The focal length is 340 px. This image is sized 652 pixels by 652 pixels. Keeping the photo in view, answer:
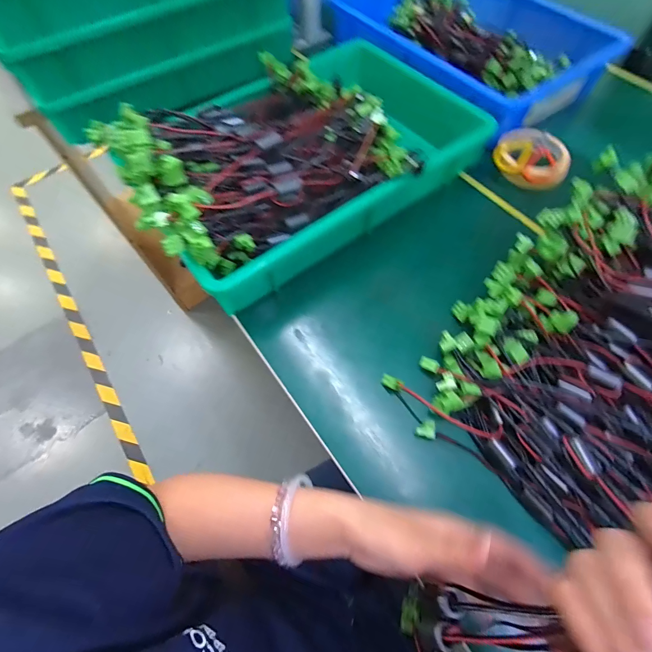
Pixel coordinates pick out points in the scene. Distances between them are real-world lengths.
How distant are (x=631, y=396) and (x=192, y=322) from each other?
129.0cm

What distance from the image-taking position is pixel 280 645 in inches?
11.11

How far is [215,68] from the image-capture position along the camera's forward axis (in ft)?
1.994

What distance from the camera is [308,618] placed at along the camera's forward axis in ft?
1.146

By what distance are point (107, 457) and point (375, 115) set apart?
3.972 feet

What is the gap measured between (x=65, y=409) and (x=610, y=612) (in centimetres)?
149.3

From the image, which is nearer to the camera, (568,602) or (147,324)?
(568,602)

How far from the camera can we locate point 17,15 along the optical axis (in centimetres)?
42.8

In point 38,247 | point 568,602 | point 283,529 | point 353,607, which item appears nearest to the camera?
point 568,602

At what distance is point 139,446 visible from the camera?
110.7 centimetres

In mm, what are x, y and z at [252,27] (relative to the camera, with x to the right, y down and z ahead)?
(-127, -512, 586)

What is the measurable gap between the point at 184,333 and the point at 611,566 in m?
1.334

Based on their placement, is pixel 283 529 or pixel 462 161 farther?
pixel 462 161

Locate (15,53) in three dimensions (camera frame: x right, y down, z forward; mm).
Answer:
(-411, -362, 453)

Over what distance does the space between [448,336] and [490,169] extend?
30.8cm

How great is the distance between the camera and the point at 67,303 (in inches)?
54.96

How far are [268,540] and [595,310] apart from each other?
0.381 m

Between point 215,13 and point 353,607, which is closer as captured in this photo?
point 353,607

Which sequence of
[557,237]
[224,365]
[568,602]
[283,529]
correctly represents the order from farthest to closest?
[224,365] → [557,237] → [283,529] → [568,602]

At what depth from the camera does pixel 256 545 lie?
10.83 inches

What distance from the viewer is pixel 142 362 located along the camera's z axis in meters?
1.272

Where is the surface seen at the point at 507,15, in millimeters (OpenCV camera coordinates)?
(343, -586, 646)

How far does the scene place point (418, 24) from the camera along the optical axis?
656 mm
